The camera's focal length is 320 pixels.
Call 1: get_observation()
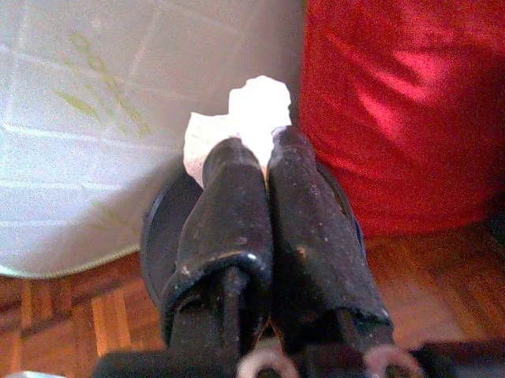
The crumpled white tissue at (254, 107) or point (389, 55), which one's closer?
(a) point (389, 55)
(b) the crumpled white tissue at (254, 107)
b
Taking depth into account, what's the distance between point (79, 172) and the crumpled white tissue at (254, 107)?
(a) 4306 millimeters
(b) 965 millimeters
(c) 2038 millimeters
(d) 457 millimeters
d
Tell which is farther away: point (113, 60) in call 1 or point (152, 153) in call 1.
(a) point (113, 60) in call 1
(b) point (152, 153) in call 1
b
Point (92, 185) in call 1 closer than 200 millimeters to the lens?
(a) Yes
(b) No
b
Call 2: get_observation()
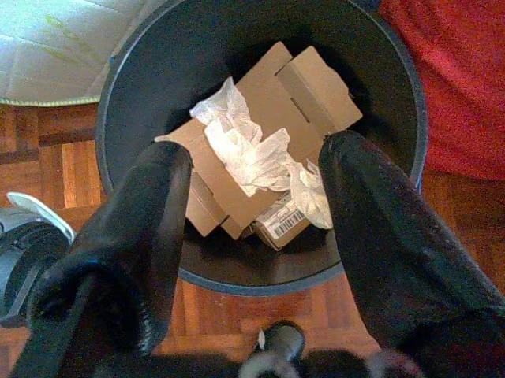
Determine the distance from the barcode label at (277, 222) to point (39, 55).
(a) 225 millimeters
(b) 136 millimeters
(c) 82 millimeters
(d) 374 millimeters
d
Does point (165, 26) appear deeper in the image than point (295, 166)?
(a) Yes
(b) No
b
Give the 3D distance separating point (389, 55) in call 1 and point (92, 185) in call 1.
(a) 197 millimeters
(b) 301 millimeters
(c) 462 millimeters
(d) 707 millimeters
c
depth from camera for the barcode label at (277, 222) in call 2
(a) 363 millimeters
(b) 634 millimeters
a
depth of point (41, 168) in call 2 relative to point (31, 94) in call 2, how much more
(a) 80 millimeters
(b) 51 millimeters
a
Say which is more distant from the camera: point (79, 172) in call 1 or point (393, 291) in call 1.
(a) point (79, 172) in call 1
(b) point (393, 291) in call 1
b
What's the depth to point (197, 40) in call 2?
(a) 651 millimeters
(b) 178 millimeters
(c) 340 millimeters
c
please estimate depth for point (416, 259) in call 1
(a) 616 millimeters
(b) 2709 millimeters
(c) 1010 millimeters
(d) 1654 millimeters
a
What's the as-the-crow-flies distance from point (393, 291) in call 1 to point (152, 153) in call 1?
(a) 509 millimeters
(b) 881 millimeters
a
